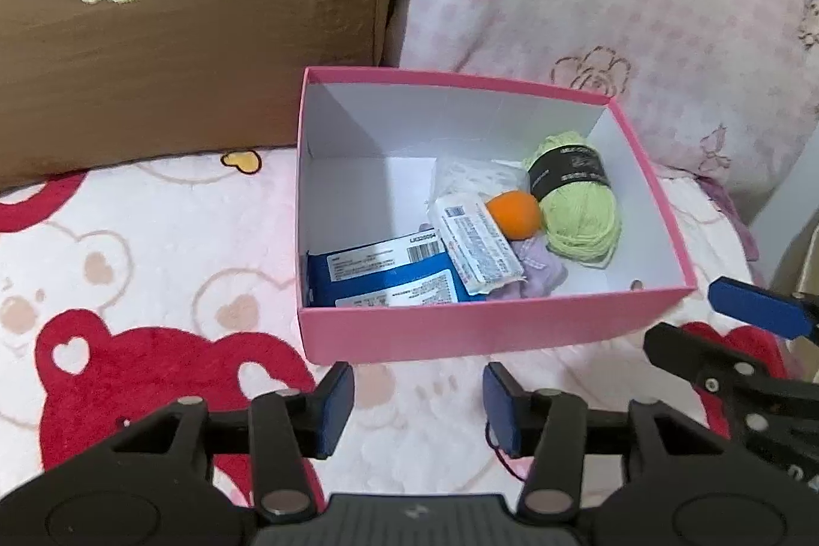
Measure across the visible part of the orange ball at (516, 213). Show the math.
True span ~ 4.2 cm
Opposite edges: (505, 192), (529, 237)
Apparent span = sqrt((529 - 505)**2 + (237 - 192)**2) = 51 px
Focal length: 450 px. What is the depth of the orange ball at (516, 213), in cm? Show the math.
Distance = focal length * true span / apparent span = 450 * 4.2 / 51 = 37.1 cm
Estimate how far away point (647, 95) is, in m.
0.423
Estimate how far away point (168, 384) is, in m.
0.295
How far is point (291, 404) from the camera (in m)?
0.099
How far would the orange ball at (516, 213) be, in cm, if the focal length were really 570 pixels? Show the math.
Distance = focal length * true span / apparent span = 570 * 4.2 / 51 = 46.9 cm
